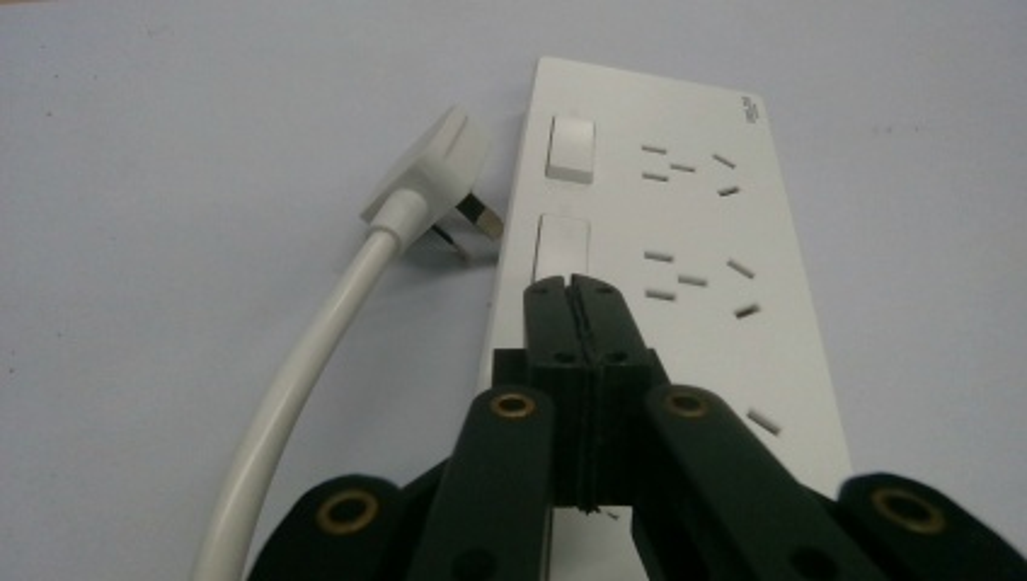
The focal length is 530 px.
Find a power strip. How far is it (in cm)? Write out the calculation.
Location: (650, 202)
Edge pixels: (503, 242), (811, 298)
Span in pixels = sqrt((811 - 503)^2 + (298 - 242)^2) = 313 px
True span: about 8.5 cm
Distance from the camera = focal length * true span / span in pixels = 530 * 8.5 / 313 = 14.4 cm
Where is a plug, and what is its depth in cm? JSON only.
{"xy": [425, 185], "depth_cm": 13.7}
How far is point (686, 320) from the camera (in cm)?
13.3
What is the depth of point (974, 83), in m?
0.26
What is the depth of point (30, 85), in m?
0.19
